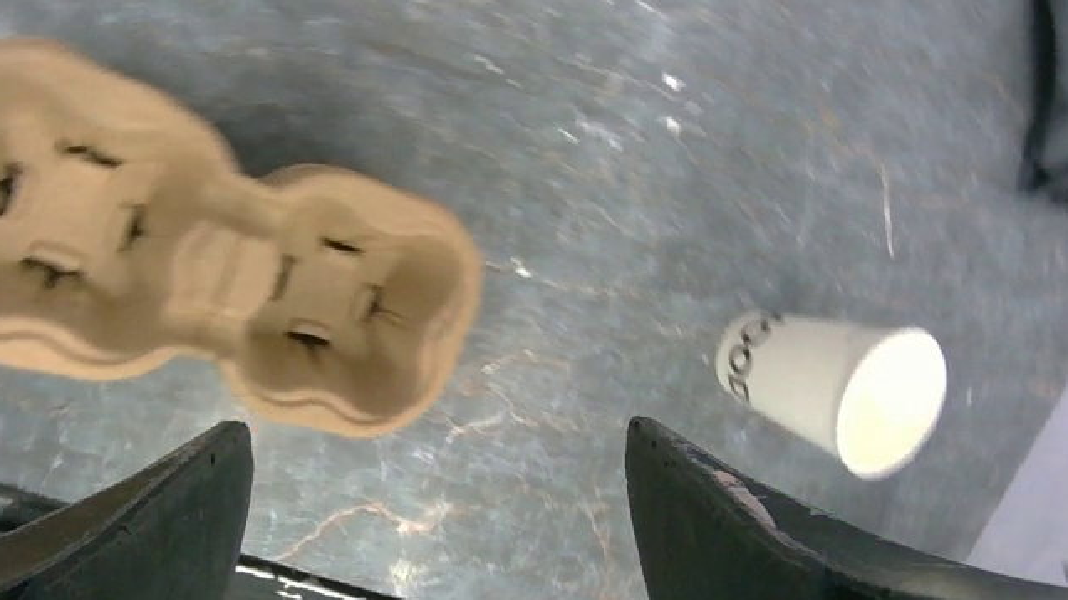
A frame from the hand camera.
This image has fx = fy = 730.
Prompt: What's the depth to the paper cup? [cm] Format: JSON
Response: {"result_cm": 40.3}

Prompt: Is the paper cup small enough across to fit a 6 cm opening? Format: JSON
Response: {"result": false}

